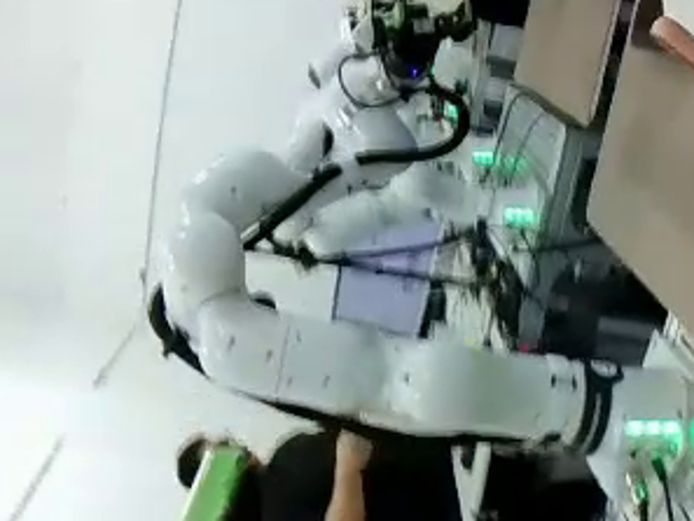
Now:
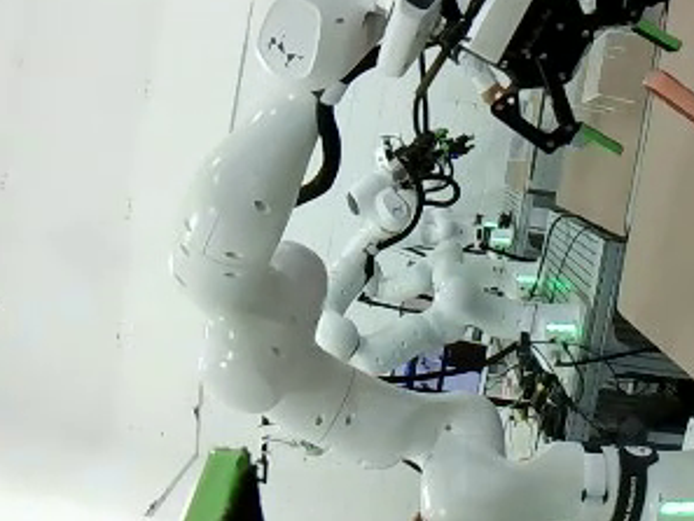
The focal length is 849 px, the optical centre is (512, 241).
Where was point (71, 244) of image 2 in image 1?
[19, 111]
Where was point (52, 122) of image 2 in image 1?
out of view
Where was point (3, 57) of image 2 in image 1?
out of view
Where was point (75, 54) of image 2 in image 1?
out of view
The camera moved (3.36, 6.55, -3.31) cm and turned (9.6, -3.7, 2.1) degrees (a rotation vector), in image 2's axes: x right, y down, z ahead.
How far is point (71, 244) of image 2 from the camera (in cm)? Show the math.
In image 1: (19, 111)
Lens distortion: too large to triangulate
Estimated depth: about 430.9 cm
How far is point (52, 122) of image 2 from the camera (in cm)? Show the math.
In image 1: out of view, so can't triangulate
Estimated depth: about 418.1 cm
